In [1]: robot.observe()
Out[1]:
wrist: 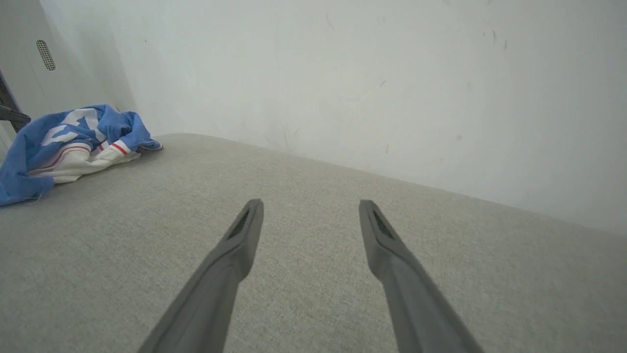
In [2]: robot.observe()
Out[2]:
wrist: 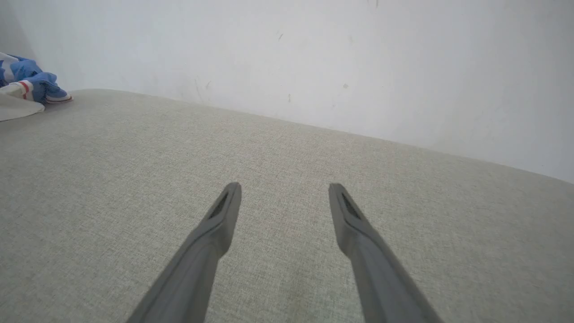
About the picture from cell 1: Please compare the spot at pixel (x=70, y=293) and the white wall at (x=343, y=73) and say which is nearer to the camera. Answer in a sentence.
The spot at pixel (x=70, y=293) is closer to the camera.
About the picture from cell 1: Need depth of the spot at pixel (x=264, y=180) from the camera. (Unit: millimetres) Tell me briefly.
Roughly 339 millimetres from the viewpoint.
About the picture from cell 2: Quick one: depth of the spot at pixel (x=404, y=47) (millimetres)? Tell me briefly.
Roughly 410 millimetres.
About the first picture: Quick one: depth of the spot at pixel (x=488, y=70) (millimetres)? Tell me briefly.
378 millimetres or so.
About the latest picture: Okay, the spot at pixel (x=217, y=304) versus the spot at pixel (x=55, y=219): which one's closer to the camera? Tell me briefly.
The spot at pixel (x=217, y=304).
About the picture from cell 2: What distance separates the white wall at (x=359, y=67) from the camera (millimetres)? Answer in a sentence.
It's about 455 millimetres away.
